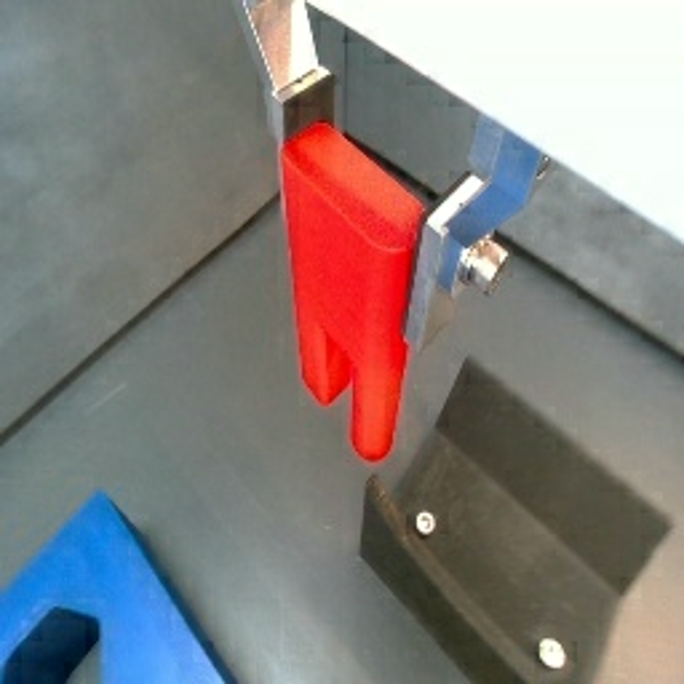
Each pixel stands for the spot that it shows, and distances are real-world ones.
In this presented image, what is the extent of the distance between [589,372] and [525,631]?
14.9 cm

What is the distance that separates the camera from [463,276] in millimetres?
116

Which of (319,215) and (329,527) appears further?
(329,527)

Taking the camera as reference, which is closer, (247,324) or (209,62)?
(247,324)

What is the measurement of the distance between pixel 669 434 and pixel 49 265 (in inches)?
16.57

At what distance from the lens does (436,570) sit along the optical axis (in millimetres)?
179

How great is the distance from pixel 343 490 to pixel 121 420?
154mm

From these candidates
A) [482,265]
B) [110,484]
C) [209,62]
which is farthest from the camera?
[209,62]

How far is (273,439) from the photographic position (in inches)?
10.75

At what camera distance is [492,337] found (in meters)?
0.308

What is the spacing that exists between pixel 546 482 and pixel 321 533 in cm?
13.0

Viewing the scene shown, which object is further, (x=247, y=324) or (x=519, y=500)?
(x=247, y=324)

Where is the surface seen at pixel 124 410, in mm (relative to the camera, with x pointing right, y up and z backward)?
(-143, -33, -284)

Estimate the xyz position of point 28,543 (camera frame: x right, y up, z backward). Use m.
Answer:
(-0.180, -0.088, -0.244)

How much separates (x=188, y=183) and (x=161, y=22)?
0.091 metres

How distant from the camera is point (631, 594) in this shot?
0.227 meters

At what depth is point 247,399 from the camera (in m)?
0.287

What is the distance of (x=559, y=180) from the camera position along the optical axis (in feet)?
1.049

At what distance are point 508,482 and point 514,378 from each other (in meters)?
0.067

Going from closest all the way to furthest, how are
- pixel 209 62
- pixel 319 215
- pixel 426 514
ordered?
pixel 319 215, pixel 426 514, pixel 209 62

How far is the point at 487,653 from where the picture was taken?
174 mm

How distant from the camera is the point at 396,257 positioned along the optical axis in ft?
0.401

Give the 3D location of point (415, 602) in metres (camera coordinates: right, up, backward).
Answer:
(0.041, -0.097, -0.210)
